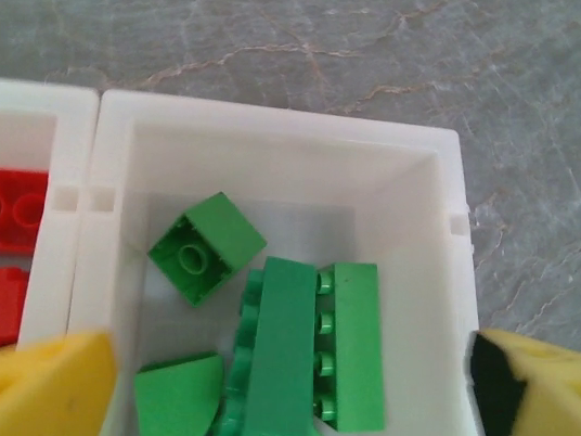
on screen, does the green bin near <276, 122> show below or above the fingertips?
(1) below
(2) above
2
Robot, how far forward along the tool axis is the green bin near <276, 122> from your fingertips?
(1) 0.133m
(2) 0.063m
2
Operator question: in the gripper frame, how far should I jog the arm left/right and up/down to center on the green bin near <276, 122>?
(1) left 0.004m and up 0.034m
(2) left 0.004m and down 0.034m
1
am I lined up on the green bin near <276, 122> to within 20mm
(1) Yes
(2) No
2
